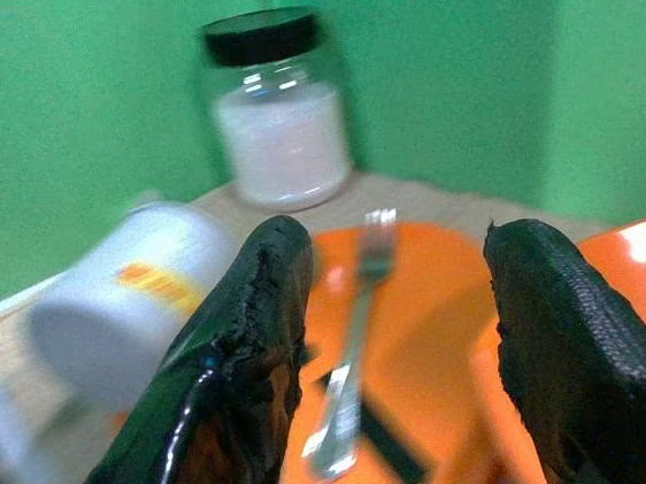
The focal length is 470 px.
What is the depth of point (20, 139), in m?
0.34
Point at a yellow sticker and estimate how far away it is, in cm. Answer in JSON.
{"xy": [169, 287], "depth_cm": 21.9}
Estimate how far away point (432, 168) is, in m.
0.40
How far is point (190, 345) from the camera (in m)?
0.06
